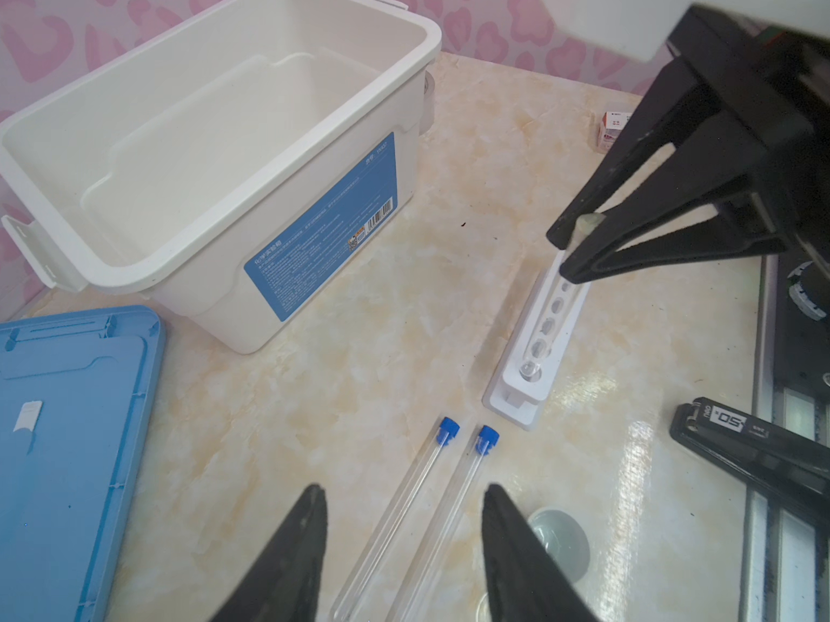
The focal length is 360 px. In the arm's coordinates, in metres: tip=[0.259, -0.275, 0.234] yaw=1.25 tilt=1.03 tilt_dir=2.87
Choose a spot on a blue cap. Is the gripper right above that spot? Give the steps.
Blue cap: at (448, 427)
Spot straight below the gripper: (418, 530)
Error right in the image ≈ 0.028 m
Error up in the image ≈ 0.070 m
Image right, in the arm's axes = (cos(yaw), sin(yaw)) = (cos(1.25), sin(1.25)) = (0.315, 0.949)
Image up, in the arm's axes = (-sin(yaw), cos(yaw)) = (-0.949, 0.315)
Move = error right · image right + error up · image up = 0.028 · (0.315, 0.949) + 0.070 · (-0.949, 0.315) = (-0.058, 0.049) m
Goal = tip + move = (0.259, -0.275) + (-0.058, 0.049) = (0.201, -0.226) m
Distance to move = √((-0.058)² + 0.049²) = 0.076 m
Lined up (within 0.02 m)? 0.076 ≥ 0.02, so no
